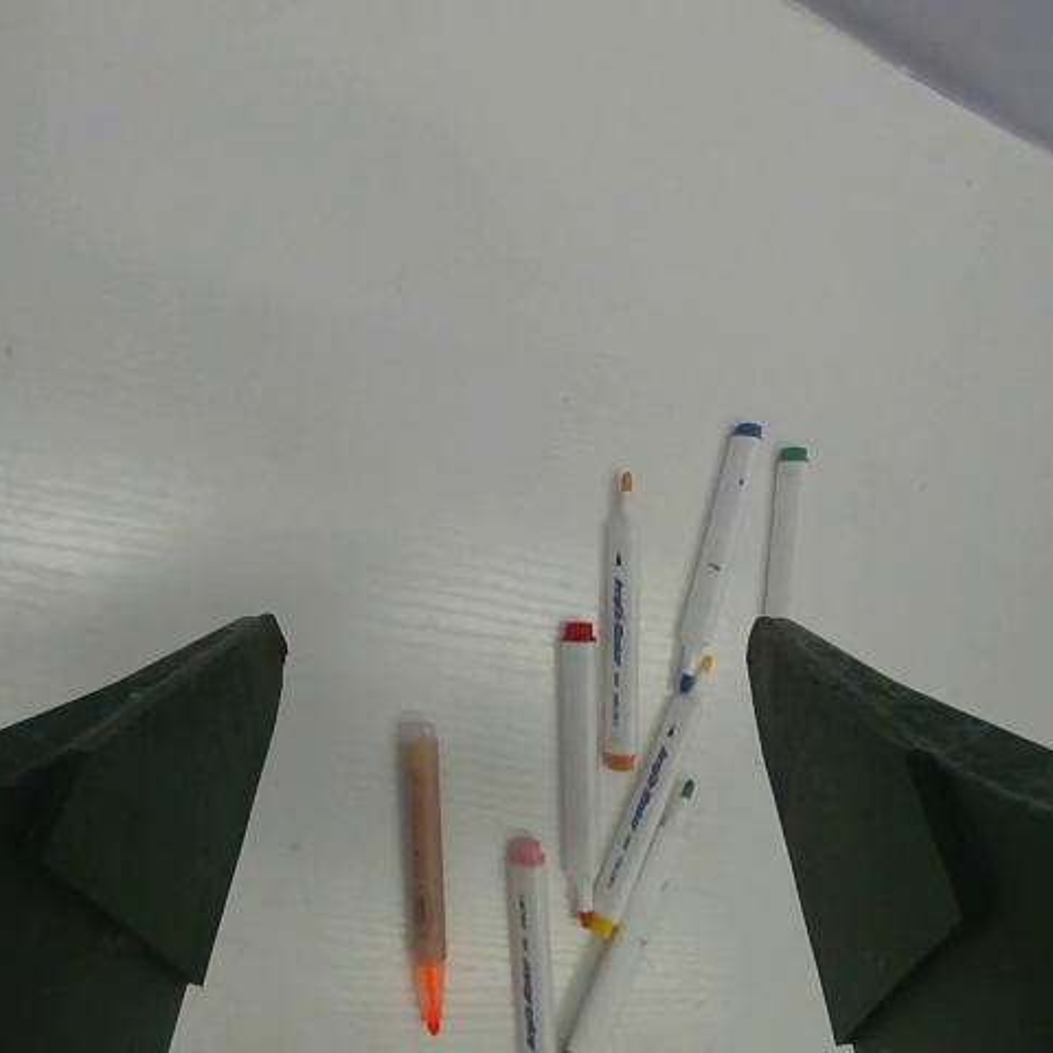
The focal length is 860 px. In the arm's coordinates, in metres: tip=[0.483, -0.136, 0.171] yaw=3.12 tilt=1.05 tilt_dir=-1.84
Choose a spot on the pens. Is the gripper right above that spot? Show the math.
Pens: at (619, 637)
Where the gripper would land: (351, 633)
Offset right in the picture: about 0.099 m
Offset up in the picture: about -0.003 m
Picture right, in the arm's axes = (cos(yaw), sin(yaw)) = (cos(3.12), sin(3.12)) = (-1.000, 0.022)
Picture up, in the arm's axes = (-sin(yaw), cos(yaw)) = (-0.022, -1.000)
Move = offset right * picture right + offset up * picture up = 0.099 * (-1.000, 0.022) + (-0.003) * (-0.022, -1.000) = (-0.099, 0.005) m
New position = tip + move = (0.483, -0.136) + (-0.099, 0.005) = (0.384, -0.131) m
Distance to move = sqrt((-0.099)^2 + 0.005^2) = 0.099 m
Lined up (within 0.02 m)? 0.099 >= 0.02, so no
